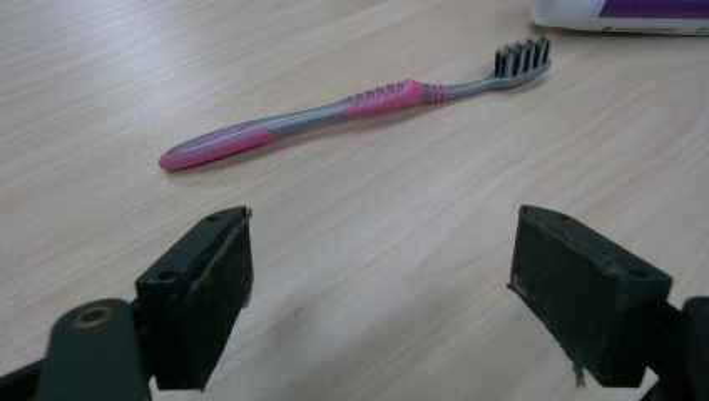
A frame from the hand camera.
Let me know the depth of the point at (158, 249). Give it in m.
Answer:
The range from the camera to the point at (158, 249) is 0.137 meters.
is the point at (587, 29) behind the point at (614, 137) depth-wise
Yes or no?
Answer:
Yes.
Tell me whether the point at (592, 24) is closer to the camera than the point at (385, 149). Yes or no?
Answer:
No.
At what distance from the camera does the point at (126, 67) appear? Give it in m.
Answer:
The distance from the camera to the point at (126, 67) is 0.190 meters.
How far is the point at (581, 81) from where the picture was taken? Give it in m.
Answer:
The camera is separated from the point at (581, 81) by 0.182 meters.
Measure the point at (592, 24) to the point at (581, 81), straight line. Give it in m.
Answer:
A string stretched from the point at (592, 24) to the point at (581, 81) would measure 0.032 meters.
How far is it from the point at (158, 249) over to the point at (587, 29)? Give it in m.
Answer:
The actual distance between the point at (158, 249) and the point at (587, 29) is close to 0.232 meters.
